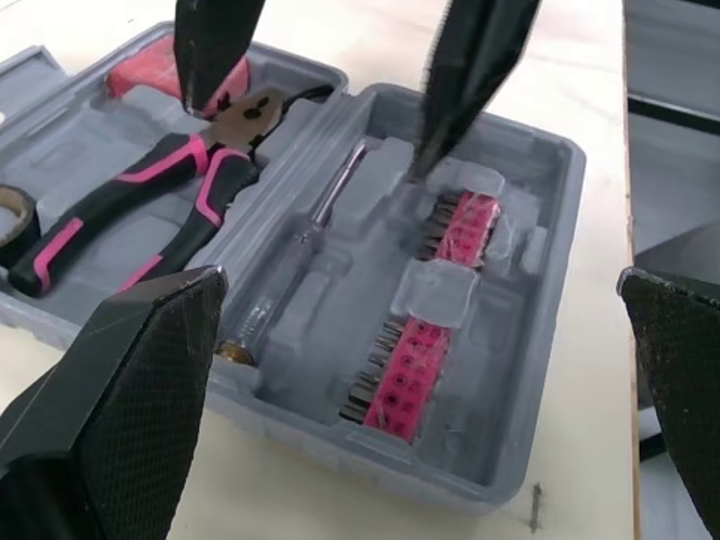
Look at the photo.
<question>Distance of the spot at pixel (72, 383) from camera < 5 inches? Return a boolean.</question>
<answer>true</answer>
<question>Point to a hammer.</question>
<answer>can't see any hammer</answer>
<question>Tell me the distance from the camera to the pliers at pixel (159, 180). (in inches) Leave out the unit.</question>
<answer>10</answer>
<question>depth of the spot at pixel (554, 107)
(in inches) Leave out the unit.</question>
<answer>14</answer>
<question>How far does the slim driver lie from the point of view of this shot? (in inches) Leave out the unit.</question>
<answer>10</answer>
